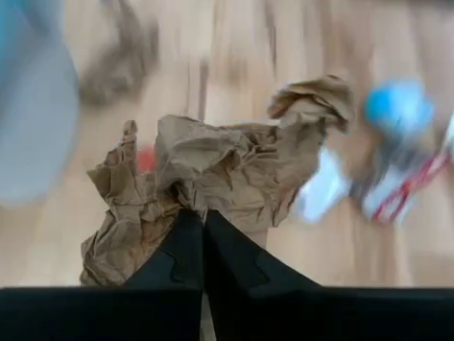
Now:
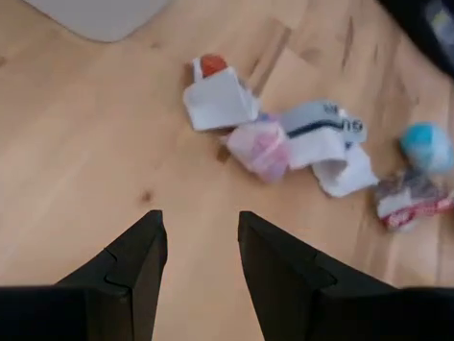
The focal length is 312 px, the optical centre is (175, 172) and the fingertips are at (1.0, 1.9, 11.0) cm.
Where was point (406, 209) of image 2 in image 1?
[398, 191]
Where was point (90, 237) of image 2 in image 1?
out of view
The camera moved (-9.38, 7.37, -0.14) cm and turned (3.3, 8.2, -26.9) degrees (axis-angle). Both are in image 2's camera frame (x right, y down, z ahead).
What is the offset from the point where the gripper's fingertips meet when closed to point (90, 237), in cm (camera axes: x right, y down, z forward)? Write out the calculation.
Match in image 1: out of view, so can't triangulate
Estimated depth ≈ 19.6 cm
Right of the camera = (x - centre x) × depth / focal length = (90 - 175) × 19.6 / 312 = -5.3 cm
Down from the camera = (y - centre y) × depth / focal length = (237 - 172) × 19.6 / 312 = 4.1 cm
Offset = (right, down, depth) - fingertips = (-5.3, 4.1, 19.6) - (1.0, 1.9, 11.0) = (-6.3, 2.2, 8.6) cm
Between the fingers? no
